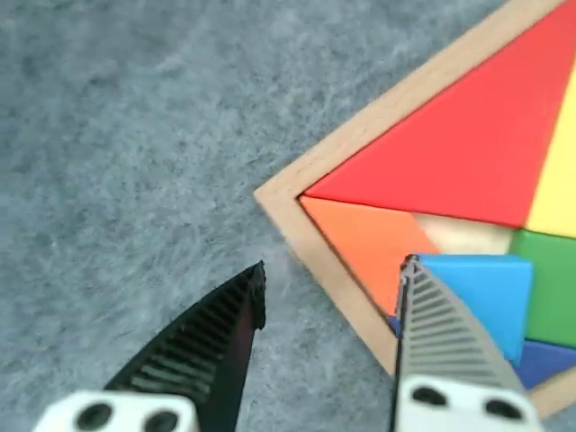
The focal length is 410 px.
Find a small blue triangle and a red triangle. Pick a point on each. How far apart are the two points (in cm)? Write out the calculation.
Small blue triangle: pixel (492, 283), depth ~ 12.1 cm
Red triangle: pixel (464, 157), depth ~ 12.3 cm
Difference in the image plane ~ 3.9 cm
Depth difference = 12.3 - 12.1 = 0.2 cm
Total distance = sqrt(difference in the image plane**2 + depth difference**2) = sqrt(3.9**2 + 0.2**2) = 3.9 cm
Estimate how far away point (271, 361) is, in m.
0.16
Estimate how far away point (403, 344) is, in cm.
8.9
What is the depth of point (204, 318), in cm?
10.3
